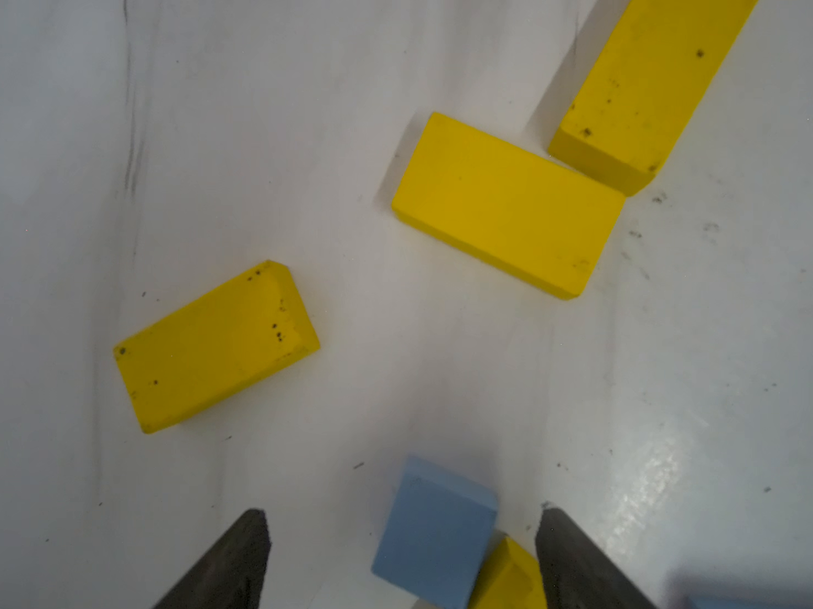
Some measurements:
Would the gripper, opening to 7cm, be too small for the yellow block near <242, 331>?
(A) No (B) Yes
(A) No

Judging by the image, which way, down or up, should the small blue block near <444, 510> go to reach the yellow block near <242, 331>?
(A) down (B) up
(B) up

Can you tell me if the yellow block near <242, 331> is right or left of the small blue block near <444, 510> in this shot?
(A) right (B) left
(B) left

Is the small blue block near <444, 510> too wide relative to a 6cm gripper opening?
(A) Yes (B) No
(B) No

